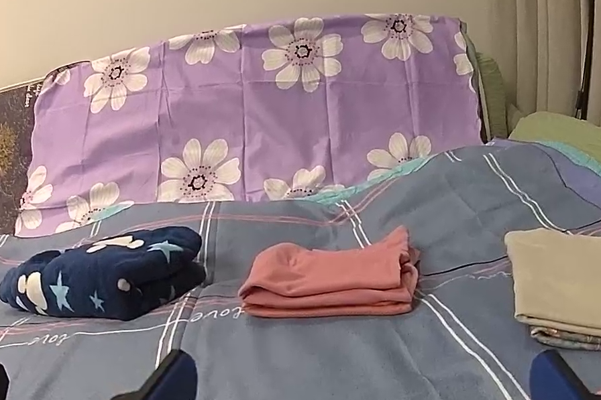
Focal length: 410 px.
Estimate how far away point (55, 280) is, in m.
0.49
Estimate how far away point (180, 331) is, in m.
0.45
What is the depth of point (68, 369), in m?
0.38
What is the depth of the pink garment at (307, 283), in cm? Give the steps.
Actual span ≈ 22.3 cm
Opposite edges: (238, 293), (416, 268)
Span in the image = sqrt((416 - 238)^2 + (293 - 268)^2) = 180 px
Depth = focal length * actual span / span in the image = 410 * 22.3 / 180 = 50.8 cm
